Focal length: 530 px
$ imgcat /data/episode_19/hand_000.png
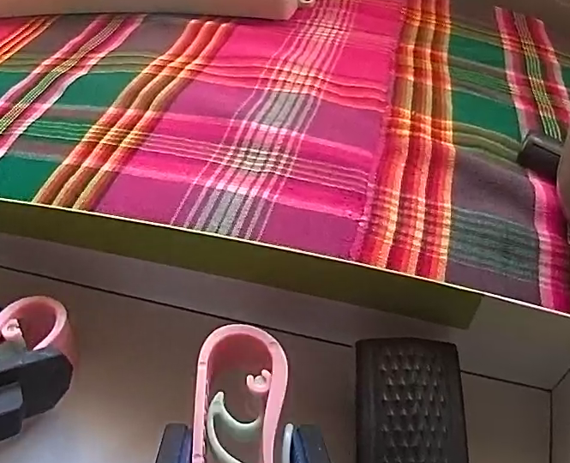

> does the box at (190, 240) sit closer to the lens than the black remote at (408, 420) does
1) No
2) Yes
1
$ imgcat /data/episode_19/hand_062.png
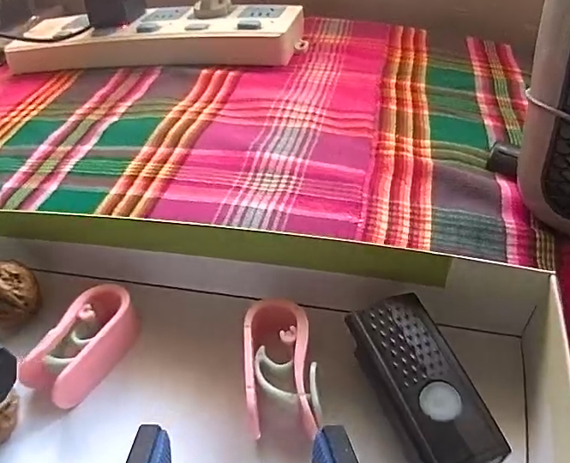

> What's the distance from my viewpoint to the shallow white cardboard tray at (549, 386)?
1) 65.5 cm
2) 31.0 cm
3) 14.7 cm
3
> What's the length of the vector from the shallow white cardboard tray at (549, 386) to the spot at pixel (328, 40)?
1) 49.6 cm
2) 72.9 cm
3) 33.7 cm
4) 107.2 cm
3
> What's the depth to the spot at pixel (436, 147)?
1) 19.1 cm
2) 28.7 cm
2
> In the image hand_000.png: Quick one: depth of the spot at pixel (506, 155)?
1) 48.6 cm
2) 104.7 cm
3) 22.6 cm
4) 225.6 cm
3
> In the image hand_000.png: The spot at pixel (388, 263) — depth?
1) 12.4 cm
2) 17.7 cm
2
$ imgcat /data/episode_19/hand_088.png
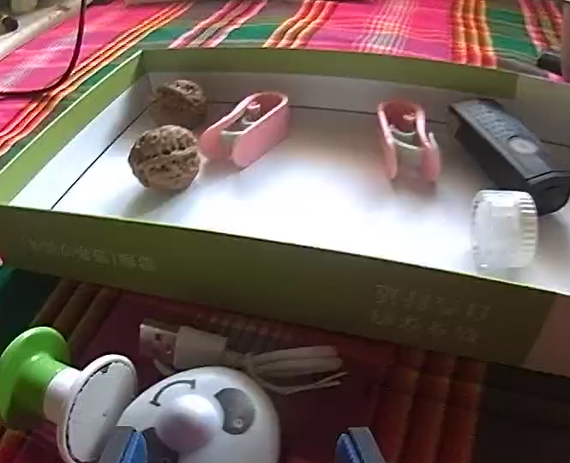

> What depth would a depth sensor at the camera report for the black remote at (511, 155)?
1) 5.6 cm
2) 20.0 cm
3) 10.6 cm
2
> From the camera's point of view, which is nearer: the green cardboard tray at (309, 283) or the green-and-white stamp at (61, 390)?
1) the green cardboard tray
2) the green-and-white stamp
2
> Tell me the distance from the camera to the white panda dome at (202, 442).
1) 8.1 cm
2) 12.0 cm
2
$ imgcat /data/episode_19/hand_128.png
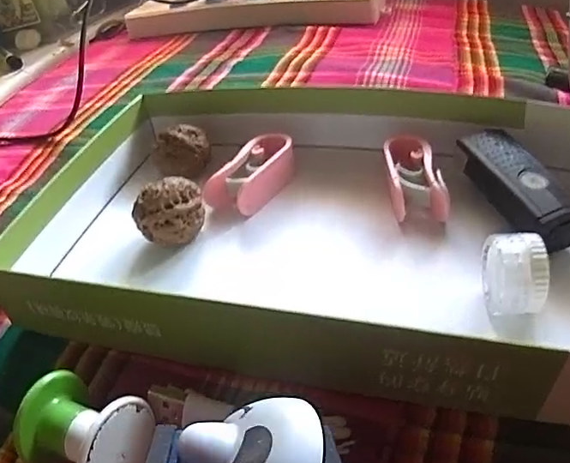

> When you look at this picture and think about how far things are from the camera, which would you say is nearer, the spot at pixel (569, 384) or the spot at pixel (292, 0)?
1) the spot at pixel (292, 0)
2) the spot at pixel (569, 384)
2
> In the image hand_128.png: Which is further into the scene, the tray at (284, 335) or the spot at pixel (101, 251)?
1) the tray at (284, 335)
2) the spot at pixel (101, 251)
2
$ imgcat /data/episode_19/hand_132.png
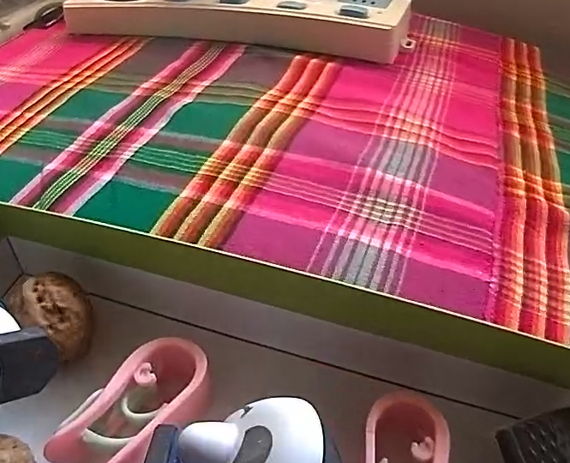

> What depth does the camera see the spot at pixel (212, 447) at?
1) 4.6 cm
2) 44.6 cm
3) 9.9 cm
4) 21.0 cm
3
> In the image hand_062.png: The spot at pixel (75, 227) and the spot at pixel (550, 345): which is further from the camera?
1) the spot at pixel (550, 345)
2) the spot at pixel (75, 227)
2
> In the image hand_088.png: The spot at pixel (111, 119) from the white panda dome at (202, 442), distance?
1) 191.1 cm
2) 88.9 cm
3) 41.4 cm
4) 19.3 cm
4
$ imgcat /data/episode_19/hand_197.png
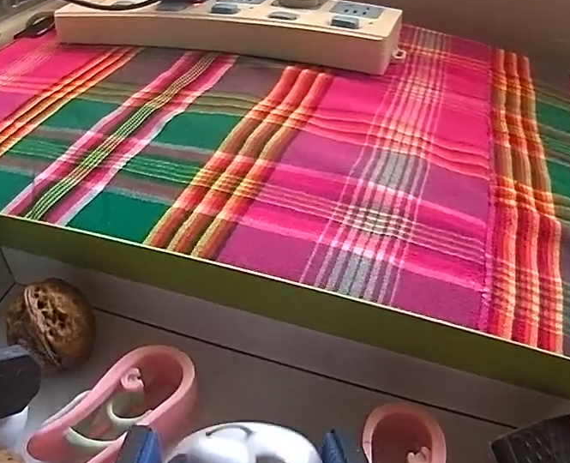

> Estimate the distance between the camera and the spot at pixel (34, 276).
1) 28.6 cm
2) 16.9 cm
2
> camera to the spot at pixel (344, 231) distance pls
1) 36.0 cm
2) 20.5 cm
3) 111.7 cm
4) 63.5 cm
2
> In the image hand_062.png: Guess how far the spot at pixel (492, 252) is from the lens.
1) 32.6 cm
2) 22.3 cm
2
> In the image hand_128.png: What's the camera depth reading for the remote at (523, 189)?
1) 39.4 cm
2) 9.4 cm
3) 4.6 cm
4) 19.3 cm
4
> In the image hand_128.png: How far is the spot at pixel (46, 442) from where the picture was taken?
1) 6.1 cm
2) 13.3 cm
2
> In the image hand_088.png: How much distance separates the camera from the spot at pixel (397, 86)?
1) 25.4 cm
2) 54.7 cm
1
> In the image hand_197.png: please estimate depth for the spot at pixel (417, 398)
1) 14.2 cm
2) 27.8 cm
1
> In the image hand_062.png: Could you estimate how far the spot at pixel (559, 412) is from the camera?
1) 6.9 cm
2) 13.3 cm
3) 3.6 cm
2
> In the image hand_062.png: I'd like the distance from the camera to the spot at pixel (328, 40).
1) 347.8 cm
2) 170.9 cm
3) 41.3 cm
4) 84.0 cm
3
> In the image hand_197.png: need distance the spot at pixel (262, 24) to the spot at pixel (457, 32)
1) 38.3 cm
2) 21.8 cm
2
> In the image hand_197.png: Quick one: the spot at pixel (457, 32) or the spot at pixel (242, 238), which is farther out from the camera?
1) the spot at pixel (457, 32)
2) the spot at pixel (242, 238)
1
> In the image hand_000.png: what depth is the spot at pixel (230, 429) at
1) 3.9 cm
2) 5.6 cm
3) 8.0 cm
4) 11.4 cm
4
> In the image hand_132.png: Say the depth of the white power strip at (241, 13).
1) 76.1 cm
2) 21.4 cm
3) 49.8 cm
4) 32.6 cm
4
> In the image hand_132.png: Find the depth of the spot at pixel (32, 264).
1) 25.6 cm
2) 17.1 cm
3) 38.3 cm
2
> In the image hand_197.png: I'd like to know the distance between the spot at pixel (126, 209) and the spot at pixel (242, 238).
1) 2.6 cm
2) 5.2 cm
2
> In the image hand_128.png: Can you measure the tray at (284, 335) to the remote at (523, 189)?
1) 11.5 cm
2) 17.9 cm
1
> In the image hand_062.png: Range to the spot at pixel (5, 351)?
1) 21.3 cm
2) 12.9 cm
2
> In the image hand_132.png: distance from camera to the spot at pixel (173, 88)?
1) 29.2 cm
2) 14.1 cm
1
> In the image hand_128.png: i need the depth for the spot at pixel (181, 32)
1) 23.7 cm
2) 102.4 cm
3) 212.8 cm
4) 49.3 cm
4
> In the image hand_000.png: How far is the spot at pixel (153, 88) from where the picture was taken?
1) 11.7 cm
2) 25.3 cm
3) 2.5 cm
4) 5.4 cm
2
